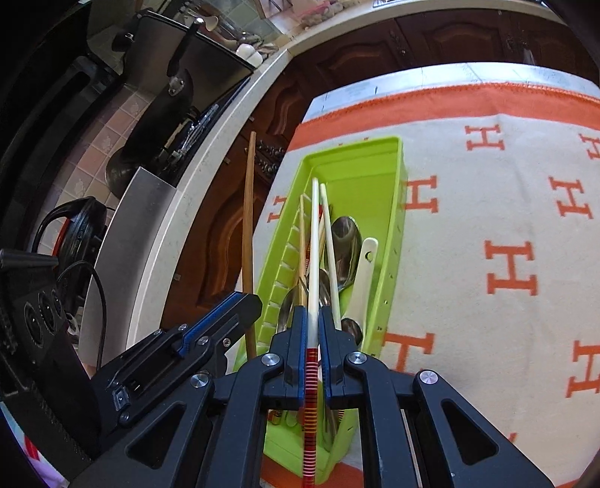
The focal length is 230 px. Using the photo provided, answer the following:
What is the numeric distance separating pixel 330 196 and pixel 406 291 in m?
0.16

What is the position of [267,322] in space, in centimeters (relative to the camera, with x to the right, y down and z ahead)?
(-4.6, 7.0, 23.6)

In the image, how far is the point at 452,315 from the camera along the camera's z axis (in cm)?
16.4

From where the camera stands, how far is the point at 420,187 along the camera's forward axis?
226 mm

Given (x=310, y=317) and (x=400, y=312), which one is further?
(x=400, y=312)

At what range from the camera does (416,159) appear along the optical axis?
24.1cm

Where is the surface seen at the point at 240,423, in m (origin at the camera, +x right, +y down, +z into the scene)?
(-0.019, 0.046, 0.049)

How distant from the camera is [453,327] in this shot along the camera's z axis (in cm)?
15.9

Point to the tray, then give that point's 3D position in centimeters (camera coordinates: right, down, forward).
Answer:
(359,165), at (6.0, -11.0, 26.0)

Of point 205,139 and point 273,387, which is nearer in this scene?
point 273,387

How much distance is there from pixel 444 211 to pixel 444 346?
0.422ft

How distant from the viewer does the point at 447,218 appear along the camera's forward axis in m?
0.20

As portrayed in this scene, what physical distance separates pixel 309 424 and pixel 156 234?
44.9 cm

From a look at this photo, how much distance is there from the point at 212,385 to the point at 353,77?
2.963 ft

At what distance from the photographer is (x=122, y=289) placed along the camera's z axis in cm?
32.9

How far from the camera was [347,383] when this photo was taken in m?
0.07

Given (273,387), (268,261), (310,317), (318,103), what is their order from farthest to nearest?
(318,103) → (268,261) → (310,317) → (273,387)

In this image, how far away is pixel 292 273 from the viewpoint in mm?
262
